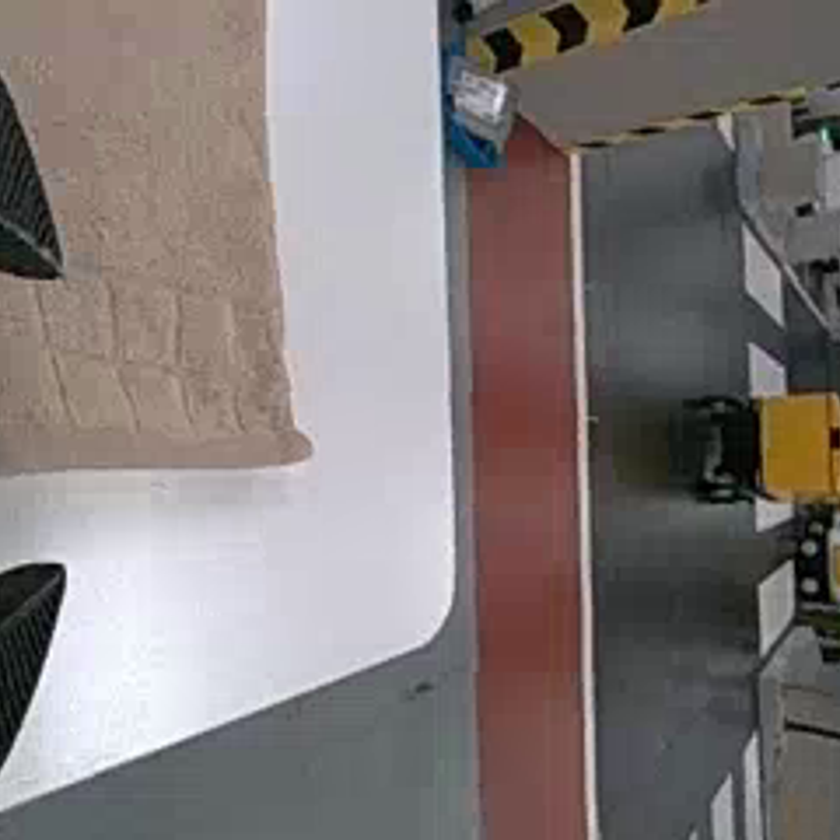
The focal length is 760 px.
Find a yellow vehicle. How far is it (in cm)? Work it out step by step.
Pixel: (778, 439)
Endpoints: (773, 397), (773, 498)
Size in pixels = 498 - 397 = 101 px
Actual size ≈ 55.6 cm
Distance = focal length · actual size / size in pixels = 760 · 55.6 / 101 = 418.4 cm
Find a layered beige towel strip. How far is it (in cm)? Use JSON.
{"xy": [113, 369], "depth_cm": 24.8}
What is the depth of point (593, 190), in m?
3.22
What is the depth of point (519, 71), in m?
2.25
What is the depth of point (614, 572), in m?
3.23
